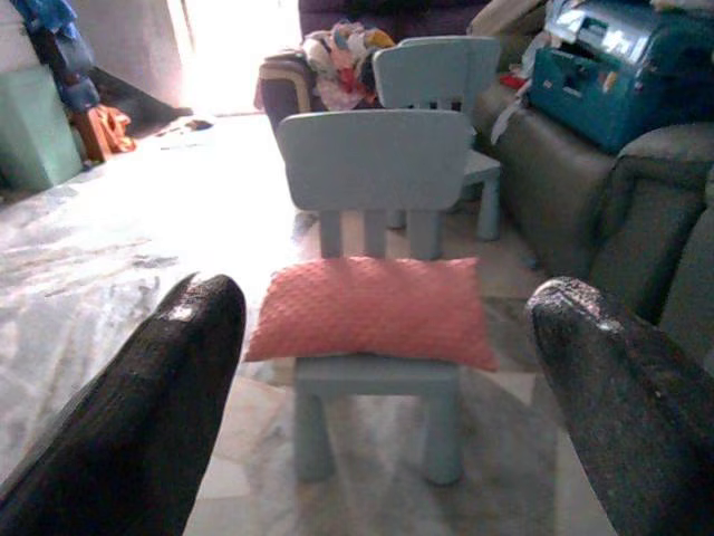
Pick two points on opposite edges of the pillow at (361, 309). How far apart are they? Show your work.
Actual size ≈ 39.3 cm
Opposite edges: (262, 305), (483, 314)
Apparent size = sqrt((483 - 262)^2 + (314 - 305)^2) = 221 px
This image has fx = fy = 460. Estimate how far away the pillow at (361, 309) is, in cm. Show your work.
Depth = focal length * actual size / apparent size = 460 * 39.3 / 221 = 81.8 cm
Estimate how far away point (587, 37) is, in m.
1.155
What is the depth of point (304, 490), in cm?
90.8
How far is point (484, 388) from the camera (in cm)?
109.1
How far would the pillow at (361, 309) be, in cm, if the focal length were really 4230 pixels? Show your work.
Depth = focal length * actual size / apparent size = 4230 * 39.3 / 221 = 752.2 cm
